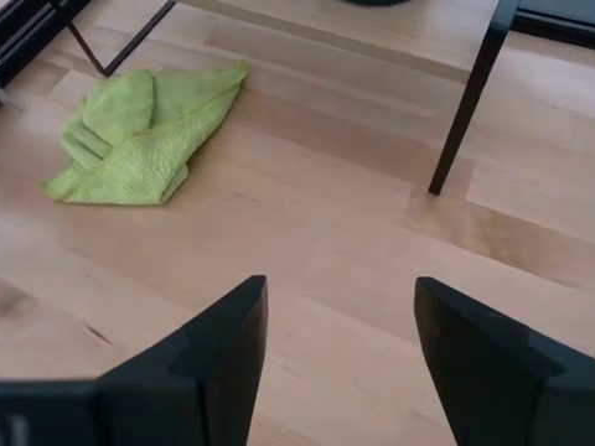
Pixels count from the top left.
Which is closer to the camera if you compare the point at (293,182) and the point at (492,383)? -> the point at (492,383)
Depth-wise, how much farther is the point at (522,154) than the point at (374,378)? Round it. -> 3 in
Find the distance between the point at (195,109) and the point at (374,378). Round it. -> 13 in
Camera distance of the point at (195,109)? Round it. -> 17 in
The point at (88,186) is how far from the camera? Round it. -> 16 in
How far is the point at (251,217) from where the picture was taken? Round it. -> 15 in
